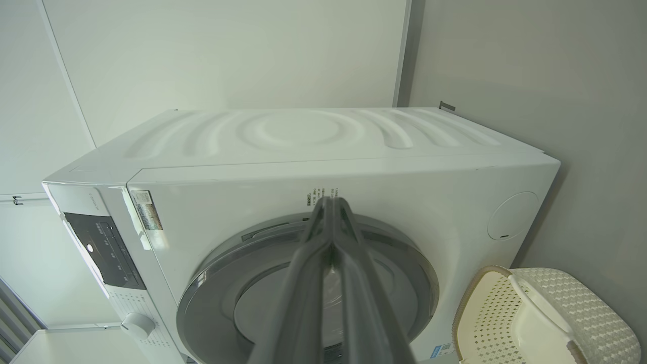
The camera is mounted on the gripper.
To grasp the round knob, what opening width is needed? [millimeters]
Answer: Approx. 48 millimetres.
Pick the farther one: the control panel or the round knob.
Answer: The round knob.
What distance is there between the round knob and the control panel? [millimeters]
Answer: Approx. 149 millimetres.
